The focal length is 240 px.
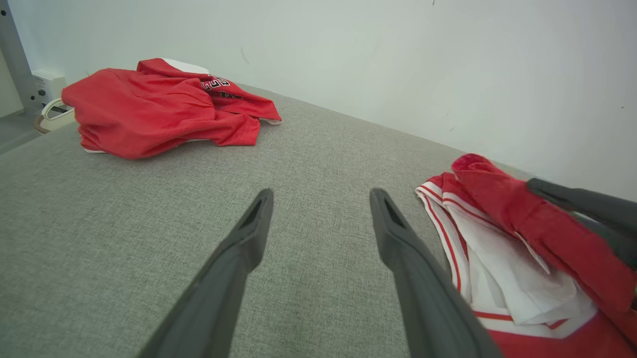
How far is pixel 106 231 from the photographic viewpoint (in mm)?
171

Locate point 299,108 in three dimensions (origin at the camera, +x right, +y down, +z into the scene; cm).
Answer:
(-2.7, -10.7, 41.9)

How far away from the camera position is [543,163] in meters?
0.648

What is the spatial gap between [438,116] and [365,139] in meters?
0.362

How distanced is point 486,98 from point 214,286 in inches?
28.30

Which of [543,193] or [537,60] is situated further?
[537,60]

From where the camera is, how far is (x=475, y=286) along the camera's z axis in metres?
0.186

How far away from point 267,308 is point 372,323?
7.2 cm

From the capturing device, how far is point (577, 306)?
0.158m

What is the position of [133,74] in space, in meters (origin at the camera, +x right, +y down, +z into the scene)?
(-0.222, -0.117, 0.289)

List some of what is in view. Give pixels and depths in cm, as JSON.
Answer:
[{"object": "garment", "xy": [508, 205], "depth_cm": 20.0}]

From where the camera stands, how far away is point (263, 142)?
288 millimetres

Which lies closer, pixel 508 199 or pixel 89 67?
pixel 508 199

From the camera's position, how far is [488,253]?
201mm

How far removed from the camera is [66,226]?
0.547 feet

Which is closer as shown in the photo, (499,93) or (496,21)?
(496,21)

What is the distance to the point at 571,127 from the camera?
0.592 m

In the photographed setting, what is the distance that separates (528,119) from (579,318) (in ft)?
2.005
